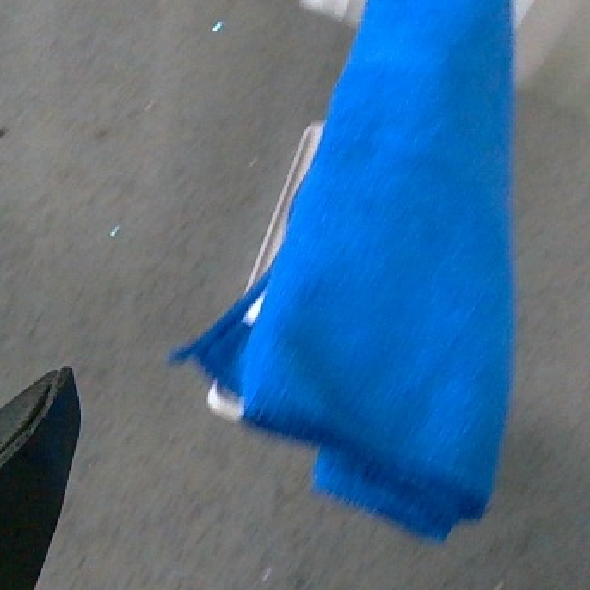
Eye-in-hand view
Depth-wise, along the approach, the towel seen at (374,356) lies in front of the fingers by 14.3 cm.
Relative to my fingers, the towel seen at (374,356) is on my right.
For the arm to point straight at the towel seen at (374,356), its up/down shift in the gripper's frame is 10.6 cm down.
